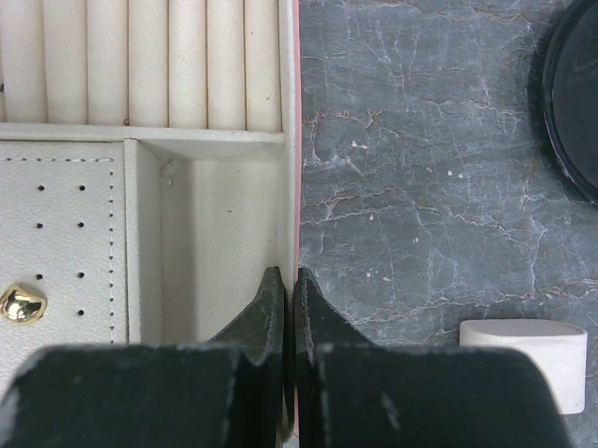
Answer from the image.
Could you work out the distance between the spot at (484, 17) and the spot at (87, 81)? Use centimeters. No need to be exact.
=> approx 22 cm
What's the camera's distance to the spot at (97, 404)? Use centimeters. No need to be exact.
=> It's roughly 3 cm from the lens.
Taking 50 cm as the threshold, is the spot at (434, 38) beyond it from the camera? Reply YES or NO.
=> NO
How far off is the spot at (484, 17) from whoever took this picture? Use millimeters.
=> Approximately 219 mm.
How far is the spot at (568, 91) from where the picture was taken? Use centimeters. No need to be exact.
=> It's roughly 22 cm from the lens.
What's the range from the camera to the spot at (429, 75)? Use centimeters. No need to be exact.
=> It's 21 cm away.
